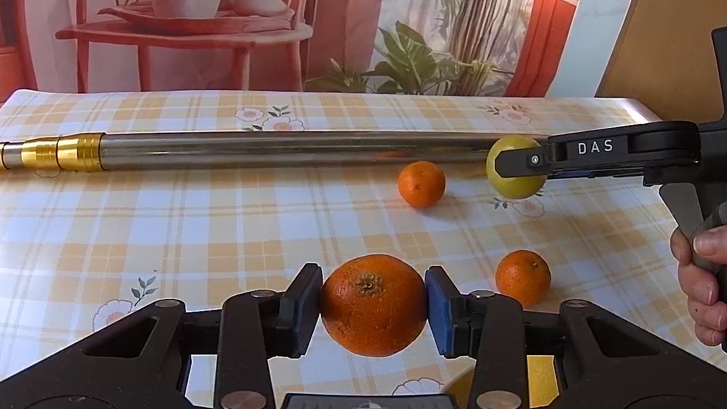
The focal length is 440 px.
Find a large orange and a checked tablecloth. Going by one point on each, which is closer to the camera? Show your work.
Large orange: at (373, 306), depth ≈ 12.6 cm
Checked tablecloth: at (147, 220), depth ≈ 27.3 cm
Comparison: 12.6 < 27.3
Answer: large orange
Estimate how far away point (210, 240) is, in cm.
27.1
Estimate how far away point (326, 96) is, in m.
0.464
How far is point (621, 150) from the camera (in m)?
0.193
